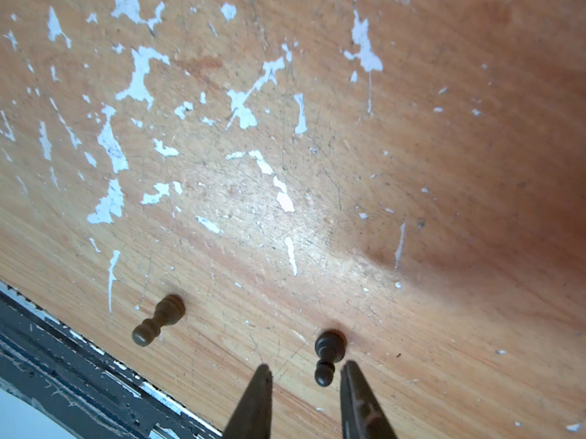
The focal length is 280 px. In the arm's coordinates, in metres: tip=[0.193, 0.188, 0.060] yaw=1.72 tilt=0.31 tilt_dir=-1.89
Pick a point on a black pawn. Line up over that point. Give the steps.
Black pawn: at (326, 355)
Spot straight below the gripper: (338, 293)
Error right in the picture ≈ -0.003 m
Error up in the picture ≈ -0.027 m
Picture right, in the arm's axes = (cos(yaw), sin(yaw)) = (cos(1.72), sin(1.72)) = (-0.149, 0.989)
Picture up, in the arm's axes = (-sin(yaw), cos(yaw)) = (-0.989, -0.149)
Move = error right · picture right + error up · picture up = -0.003 · (-0.149, 0.989) + (-0.027) · (-0.989, -0.149) = (0.027, 0.001) m
Goal = tip + move = (0.193, 0.188) + (0.027, 0.001) = (0.220, 0.189) m
Length of the move = √(0.027² + 0.001²) = 0.027 m
Already lined up (within 0.02 m)? 0.027 ≥ 0.02, so no
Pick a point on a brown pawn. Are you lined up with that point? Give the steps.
Brown pawn: at (157, 320)
Spot straight below the gripper: (338, 293)
Error right in the picture ≈ -0.100 m
Error up in the picture ≈ -0.025 m
Picture right, in the arm's axes = (cos(yaw), sin(yaw)) = (cos(1.72), sin(1.72)) = (-0.149, 0.989)
Picture up, in the arm's axes = (-sin(yaw), cos(yaw)) = (-0.989, -0.149)
Move = error right · picture right + error up · picture up = -0.100 · (-0.149, 0.989) + (-0.025) · (-0.989, -0.149) = (0.040, -0.095) m
Goal = tip + move = (0.193, 0.188) + (0.040, -0.095) = (0.233, 0.093) m
Length of the move = √(0.040² + (-0.095)²) = 0.103 m
Lined up (within 0.02 m)? 0.103 ≥ 0.02, so no
